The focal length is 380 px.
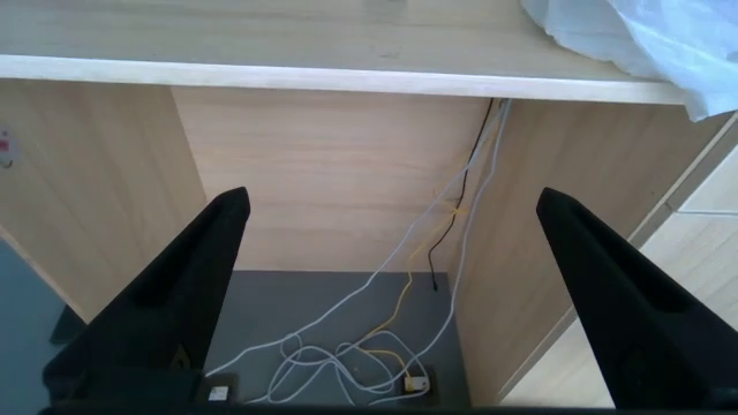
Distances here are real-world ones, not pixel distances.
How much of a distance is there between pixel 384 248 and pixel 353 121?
46.2cm

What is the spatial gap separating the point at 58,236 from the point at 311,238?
2.140 feet

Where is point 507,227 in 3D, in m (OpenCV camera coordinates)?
(0.293, 0.023, 0.800)

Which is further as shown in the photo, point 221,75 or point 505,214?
point 505,214

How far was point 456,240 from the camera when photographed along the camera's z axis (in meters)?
1.120

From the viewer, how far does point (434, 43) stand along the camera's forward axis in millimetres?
334

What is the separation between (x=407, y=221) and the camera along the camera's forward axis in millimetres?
1091

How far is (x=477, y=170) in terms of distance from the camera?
0.922m

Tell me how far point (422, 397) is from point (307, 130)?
76.3cm

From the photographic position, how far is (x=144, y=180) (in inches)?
28.00

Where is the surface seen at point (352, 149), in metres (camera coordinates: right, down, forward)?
(-0.040, -0.160, 0.899)

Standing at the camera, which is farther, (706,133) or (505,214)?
(505,214)

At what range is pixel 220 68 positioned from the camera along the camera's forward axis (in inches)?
11.02

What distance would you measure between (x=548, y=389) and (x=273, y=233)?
79.1cm

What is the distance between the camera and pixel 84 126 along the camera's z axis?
556 mm

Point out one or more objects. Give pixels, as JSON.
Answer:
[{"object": "cables", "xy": [381, 334]}]

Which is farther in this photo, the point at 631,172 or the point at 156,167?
the point at 156,167

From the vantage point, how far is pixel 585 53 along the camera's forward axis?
326 mm
